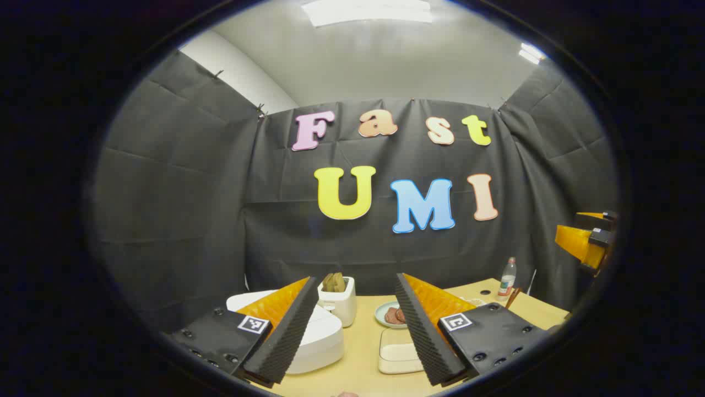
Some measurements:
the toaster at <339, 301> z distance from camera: 49.5 cm
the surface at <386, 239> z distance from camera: 89.3 cm
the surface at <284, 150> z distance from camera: 111.4 cm
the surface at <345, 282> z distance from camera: 67.5 cm
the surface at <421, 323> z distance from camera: 7.0 cm
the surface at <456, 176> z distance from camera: 85.6 cm
